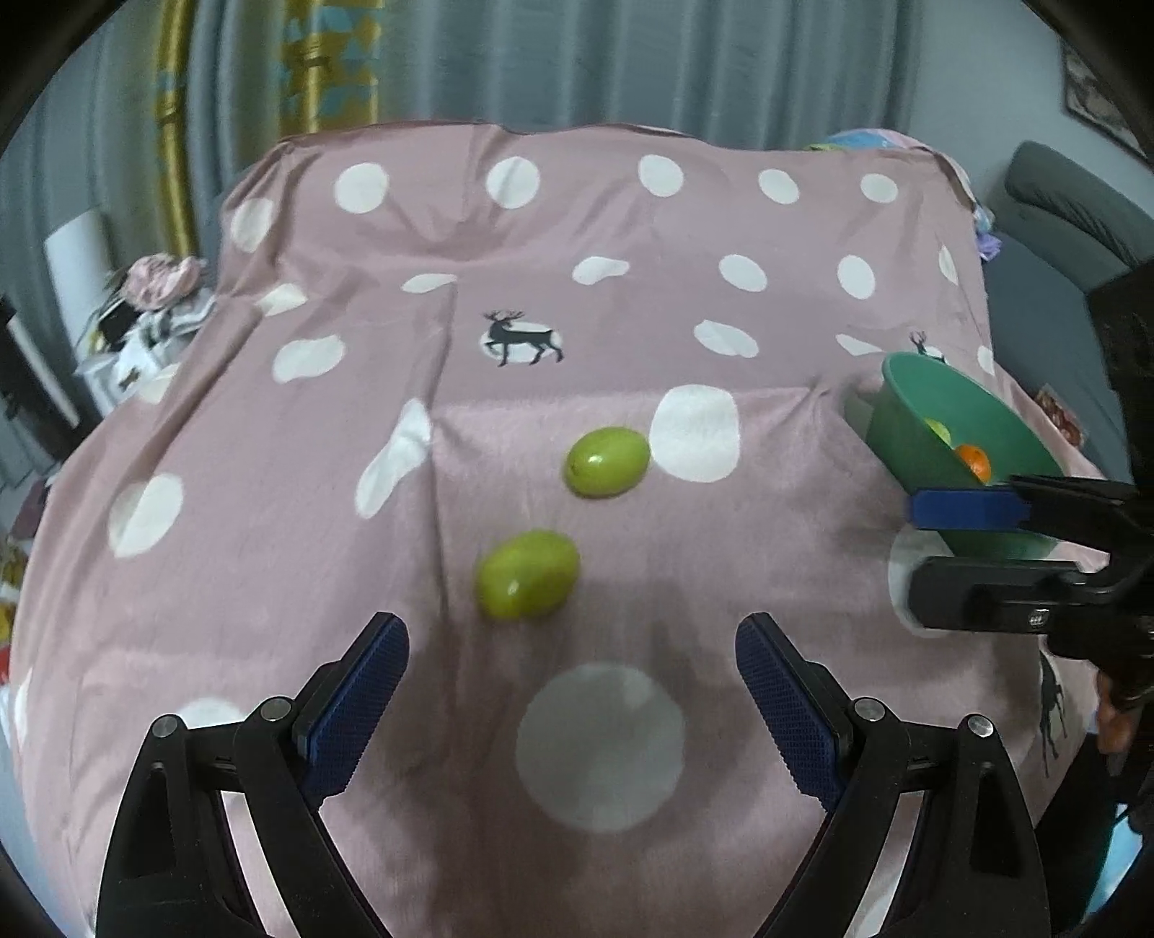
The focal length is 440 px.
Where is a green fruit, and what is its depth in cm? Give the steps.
Location: (526, 578)
Endpoints: (475, 579), (579, 569)
Size in the image = sqrt((579 - 475)^2 + (579 - 569)^2) = 104 px
Actual size ≈ 4.4 cm
Depth = focal length * actual size / size in the image = 440 * 4.4 / 104 = 18.6 cm
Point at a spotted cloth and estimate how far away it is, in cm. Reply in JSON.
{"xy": [575, 773], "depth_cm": 14.2}
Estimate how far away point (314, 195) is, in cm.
38.3
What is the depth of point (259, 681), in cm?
14.7
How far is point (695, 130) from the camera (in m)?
0.778
